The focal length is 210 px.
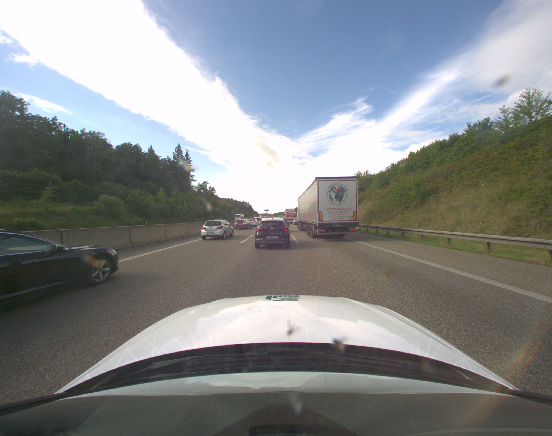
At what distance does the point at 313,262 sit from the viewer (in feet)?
22.8

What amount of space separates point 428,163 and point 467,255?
1344 inches

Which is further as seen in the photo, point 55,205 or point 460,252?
point 55,205

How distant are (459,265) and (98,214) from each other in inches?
1877

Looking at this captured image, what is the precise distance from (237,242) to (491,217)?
1590 centimetres

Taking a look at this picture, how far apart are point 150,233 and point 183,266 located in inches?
326

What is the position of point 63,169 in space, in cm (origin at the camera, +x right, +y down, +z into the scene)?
(-6926, -1504, 6608)

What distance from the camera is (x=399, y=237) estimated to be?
1454cm

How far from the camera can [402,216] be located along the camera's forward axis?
2243 cm

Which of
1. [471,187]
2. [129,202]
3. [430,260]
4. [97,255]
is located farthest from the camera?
[129,202]

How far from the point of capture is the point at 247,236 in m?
17.2

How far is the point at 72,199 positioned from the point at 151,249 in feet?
142

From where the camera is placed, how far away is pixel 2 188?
29.2m

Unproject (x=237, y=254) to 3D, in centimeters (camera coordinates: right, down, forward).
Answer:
(-182, 159, 890)

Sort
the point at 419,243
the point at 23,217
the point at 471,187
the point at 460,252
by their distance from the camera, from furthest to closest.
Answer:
the point at 23,217, the point at 471,187, the point at 419,243, the point at 460,252

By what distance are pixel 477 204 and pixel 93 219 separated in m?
48.2

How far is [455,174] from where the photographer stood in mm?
22374

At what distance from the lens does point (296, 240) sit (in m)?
13.7

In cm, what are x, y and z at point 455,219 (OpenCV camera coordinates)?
(1283, 20, 1508)

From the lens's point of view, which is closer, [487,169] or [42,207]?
[487,169]

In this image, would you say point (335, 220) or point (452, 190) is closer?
point (335, 220)

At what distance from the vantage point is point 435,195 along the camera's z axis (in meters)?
21.4

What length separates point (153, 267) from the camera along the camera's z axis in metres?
6.58
